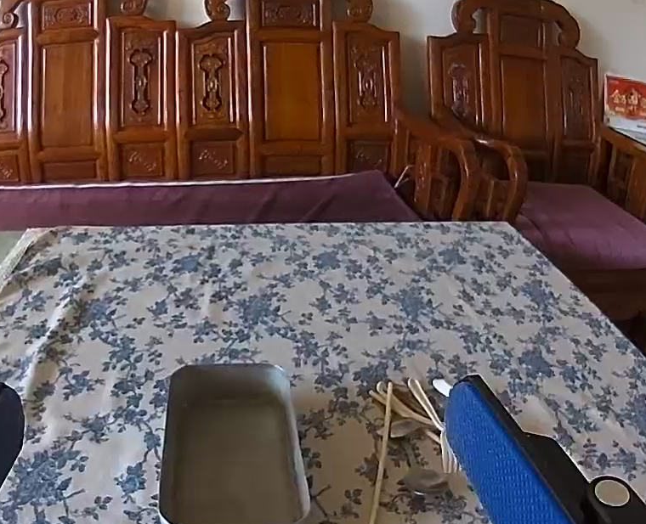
Of the flowered tablecloth near (278, 305) and the empty metal tray near (233, 463), which is a longer way from the camera?
the flowered tablecloth
The point at (496, 87) vs the point at (200, 326): how much deeper into the scene is the first?
approx. 37.9in
distance camera the point at (536, 326)
approx. 29.3in
